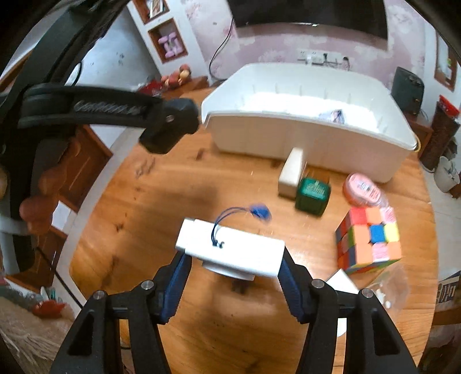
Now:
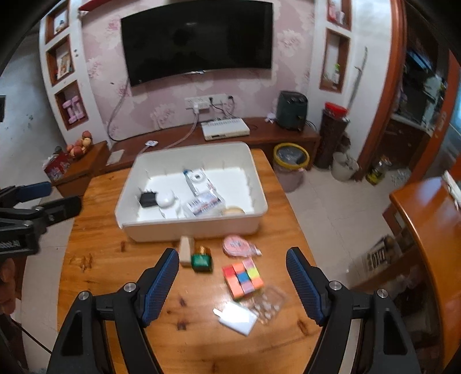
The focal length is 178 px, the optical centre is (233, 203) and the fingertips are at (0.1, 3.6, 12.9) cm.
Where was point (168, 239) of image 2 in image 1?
[269, 154]
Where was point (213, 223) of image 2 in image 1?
[345, 138]
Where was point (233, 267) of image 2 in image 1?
[366, 212]
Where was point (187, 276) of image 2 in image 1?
[280, 211]
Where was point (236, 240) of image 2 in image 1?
[366, 182]
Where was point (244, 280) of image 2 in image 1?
[377, 239]
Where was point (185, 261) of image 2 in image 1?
[289, 184]
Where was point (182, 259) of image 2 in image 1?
[285, 178]
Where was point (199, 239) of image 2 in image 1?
[313, 166]
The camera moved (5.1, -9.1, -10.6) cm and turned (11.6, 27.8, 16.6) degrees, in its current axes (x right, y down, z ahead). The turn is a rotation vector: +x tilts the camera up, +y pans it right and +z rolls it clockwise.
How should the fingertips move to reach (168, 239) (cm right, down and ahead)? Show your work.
In image 1: (269, 154)
Lens distortion: too large to triangulate
Depth by eye ≈ 35.3 cm
Right of the camera ≈ -13.6 cm
Down from the camera ≈ 7.6 cm
From the fingertips = (right, down, depth) - fingertips = (-13.6, 7.6, 35.3) - (0.1, 3.6, 12.9) = (-13.7, 4.0, 22.4) cm
Between the fingers? no
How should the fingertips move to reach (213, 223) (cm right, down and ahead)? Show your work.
In image 1: (345, 138)
Lens distortion: too large to triangulate
Depth by eye ≈ 31.8 cm
Right of the camera = (x - centre x) × depth / focal length = (213 - 233) × 31.8 / 178 = -3.6 cm
Down from the camera = (y - centre y) × depth / focal length = (223 - 203) × 31.8 / 178 = 3.6 cm
From the fingertips = (right, down, depth) - fingertips = (-3.6, 3.6, 31.8) - (0.1, 3.6, 12.9) = (-3.7, 0.0, 18.9) cm
Between the fingers? no
